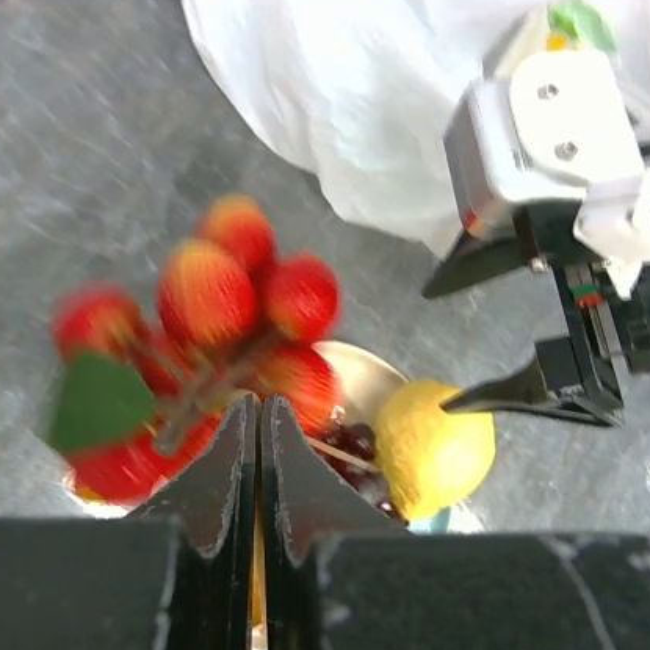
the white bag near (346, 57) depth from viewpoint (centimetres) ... 30.6
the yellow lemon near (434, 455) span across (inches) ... 2.9
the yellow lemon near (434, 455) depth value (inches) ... 14.1
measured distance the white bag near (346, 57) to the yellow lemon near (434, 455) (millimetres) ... 224
